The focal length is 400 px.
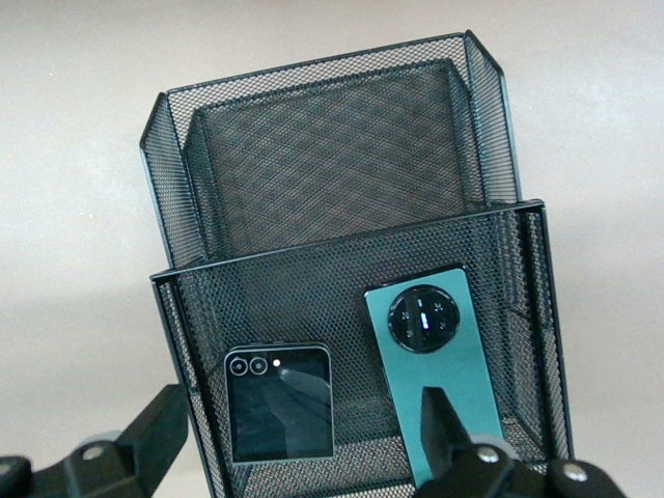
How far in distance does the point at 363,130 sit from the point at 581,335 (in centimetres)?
30.3

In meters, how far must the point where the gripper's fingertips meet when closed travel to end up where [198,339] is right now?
0.153

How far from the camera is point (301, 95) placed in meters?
0.376

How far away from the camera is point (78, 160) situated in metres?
0.390

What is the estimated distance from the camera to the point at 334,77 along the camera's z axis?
35.1cm

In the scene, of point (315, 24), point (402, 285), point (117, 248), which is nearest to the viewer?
point (402, 285)

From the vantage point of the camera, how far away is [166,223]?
0.907 feet

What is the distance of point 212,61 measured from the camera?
37.8cm

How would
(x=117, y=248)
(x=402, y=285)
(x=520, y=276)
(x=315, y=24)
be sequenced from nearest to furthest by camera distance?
(x=402, y=285), (x=520, y=276), (x=315, y=24), (x=117, y=248)

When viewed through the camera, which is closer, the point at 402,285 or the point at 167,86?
the point at 402,285

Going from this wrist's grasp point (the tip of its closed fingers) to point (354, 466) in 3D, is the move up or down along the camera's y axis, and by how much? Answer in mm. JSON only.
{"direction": "down", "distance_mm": 113}

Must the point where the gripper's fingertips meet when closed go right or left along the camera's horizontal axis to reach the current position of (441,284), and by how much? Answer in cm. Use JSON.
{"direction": "right", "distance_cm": 8.1}

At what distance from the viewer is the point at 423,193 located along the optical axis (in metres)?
0.389

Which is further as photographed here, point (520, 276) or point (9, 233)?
point (9, 233)

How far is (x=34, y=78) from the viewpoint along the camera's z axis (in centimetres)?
38.1

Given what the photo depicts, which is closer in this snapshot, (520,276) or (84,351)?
(520,276)

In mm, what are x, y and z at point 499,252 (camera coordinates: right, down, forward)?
(130, 2, 316)

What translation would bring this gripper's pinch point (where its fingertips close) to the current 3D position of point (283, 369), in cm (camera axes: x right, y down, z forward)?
(-2.4, 2.1, 10.7)

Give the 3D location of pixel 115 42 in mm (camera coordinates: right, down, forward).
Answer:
(-207, -197, 376)

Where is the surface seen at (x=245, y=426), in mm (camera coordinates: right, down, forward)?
(-62, 122, 275)

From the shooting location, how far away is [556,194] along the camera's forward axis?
388 millimetres

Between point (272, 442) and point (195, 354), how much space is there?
8.1 centimetres

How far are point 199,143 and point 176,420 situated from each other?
286 millimetres

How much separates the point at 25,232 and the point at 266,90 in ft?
0.932

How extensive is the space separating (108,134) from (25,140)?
8.3 centimetres

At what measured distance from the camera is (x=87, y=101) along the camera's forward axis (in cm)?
38.3

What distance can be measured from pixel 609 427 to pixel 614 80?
0.351 metres
